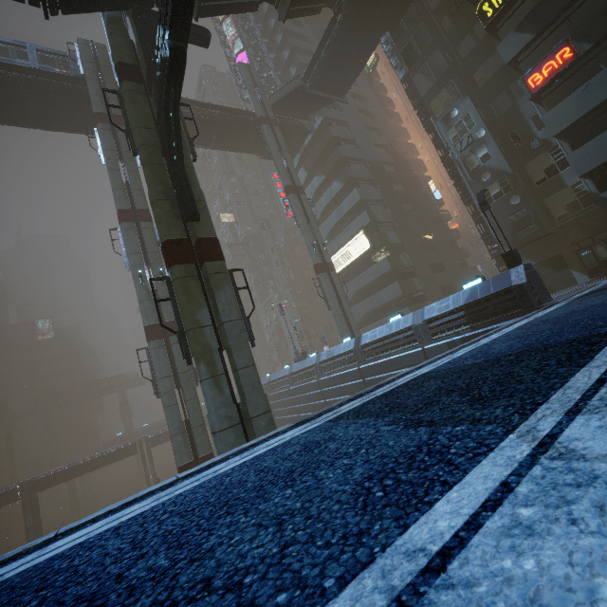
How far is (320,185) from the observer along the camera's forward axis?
40469 mm

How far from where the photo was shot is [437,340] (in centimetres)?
1731

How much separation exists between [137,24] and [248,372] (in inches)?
651

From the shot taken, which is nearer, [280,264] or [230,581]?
[230,581]

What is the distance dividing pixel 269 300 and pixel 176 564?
61.9m

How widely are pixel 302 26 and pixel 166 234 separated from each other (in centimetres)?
4949

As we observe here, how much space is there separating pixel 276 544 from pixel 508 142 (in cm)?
3005

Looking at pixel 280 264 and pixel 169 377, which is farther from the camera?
pixel 280 264

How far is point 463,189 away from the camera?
88.2 ft

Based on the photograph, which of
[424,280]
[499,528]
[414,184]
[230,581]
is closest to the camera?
[499,528]

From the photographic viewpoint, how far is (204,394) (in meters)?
10.4

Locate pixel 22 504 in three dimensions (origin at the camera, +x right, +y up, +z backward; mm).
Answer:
(-35296, -25178, -38094)

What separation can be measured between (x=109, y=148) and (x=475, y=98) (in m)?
29.0

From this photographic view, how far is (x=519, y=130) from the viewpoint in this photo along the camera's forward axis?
2253 cm

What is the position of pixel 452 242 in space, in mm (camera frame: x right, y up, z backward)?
(20687, 8472, -42031)

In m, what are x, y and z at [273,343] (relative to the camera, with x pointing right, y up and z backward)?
(-6.40, -8.64, -65.06)

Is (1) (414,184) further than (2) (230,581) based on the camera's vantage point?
Yes

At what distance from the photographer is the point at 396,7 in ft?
82.6

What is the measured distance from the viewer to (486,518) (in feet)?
3.68

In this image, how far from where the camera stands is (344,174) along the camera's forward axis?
36.3 metres

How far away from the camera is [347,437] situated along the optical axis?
2.96 meters

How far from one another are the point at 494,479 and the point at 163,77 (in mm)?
14719

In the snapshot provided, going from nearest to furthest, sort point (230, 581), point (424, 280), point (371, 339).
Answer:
point (230, 581), point (371, 339), point (424, 280)
